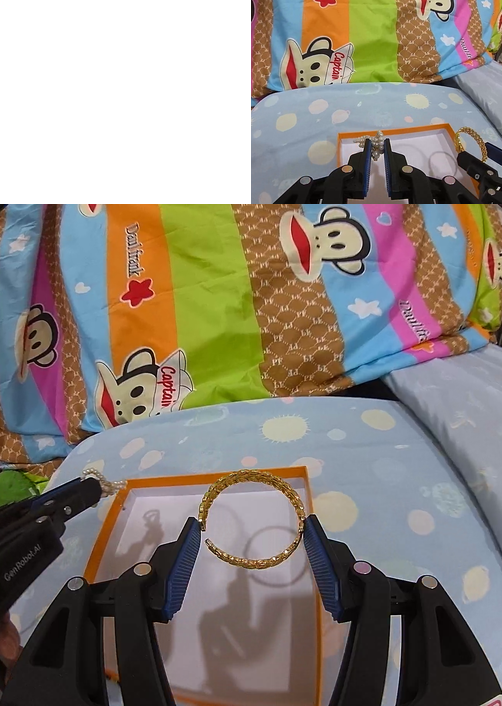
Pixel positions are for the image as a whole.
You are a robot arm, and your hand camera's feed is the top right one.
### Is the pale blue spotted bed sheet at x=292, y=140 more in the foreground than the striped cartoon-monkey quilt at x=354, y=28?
yep

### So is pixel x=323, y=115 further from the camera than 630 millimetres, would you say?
nope

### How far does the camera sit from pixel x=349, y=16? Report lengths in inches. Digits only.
13.0

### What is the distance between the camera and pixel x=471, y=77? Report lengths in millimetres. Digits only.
406

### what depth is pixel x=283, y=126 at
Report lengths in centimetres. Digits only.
23.2

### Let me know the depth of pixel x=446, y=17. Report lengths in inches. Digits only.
16.2

